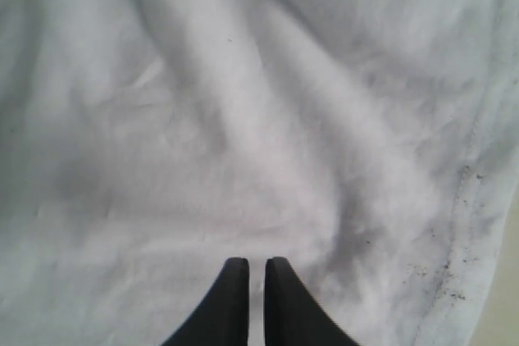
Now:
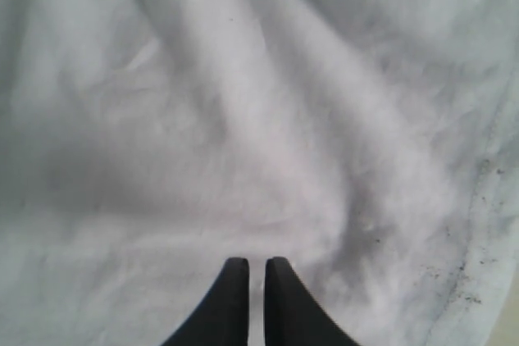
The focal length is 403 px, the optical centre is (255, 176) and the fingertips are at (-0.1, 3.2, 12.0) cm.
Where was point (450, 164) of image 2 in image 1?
[434, 170]
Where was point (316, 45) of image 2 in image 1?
[308, 63]
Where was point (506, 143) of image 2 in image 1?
[484, 151]
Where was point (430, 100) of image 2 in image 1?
[414, 112]
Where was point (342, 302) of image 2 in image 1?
[336, 301]
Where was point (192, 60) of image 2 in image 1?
[193, 78]
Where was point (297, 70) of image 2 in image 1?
[290, 86]
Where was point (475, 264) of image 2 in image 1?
[458, 262]
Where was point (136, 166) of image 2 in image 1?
[142, 176]
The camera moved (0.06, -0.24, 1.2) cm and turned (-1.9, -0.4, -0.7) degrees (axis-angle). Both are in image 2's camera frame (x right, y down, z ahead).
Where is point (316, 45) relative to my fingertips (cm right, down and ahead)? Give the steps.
Match in image 1: (308, 63)
Lens distortion: small
With the camera's turn undone = (308, 63) rotated by (1.9, 0.4, 0.7) degrees = (313, 49)
Parallax in y = 49 - 45 = 4 px, too small to triangulate
Estimated depth ≈ 15.6 cm
Right of the camera = (x - centre x) × depth / focal length = (316 - 255) × 15.6 / 403 = 2.4 cm
Down from the camera = (y - centre y) × depth / focal length = (45 - 176) × 15.6 / 403 = -5.1 cm
Offset = (right, down, depth) - fingertips = (2.4, -5.1, 15.6) - (-0.1, 3.2, 12.0) = (2.5, -8.3, 3.6) cm
Between the fingers? no
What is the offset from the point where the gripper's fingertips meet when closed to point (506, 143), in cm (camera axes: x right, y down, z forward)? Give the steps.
Match in image 1: (484, 151)
Lens distortion: small
With the camera's turn undone = (484, 151) rotated by (1.9, 0.4, 0.7) degrees = (489, 140)
Parallax in x = 489 - 506 = -17 px
Pixels from centre = 489 - 255 = 234 px
Depth = (focal length × move right - pixels from centre × move ahead) / parallax = (403 × 0.06 - 234 × 1.2) / (-17) = (24.18 - 280.8) / (-17) = -256.62 / (-17) = 15.1 cm
Right of the camera = (x - centre x) × depth / focal length = (506 - 255) × 15.1 / 403 = 9.4 cm
Down from the camera = (y - centre y) × depth / focal length = (143 - 176) × 15.1 / 403 = -1.2 cm
Offset = (right, down, depth) - fingertips = (9.4, -1.2, 15.1) - (-0.1, 3.2, 12.0) = (9.5, -4.4, 3.1) cm
Between the fingers? no
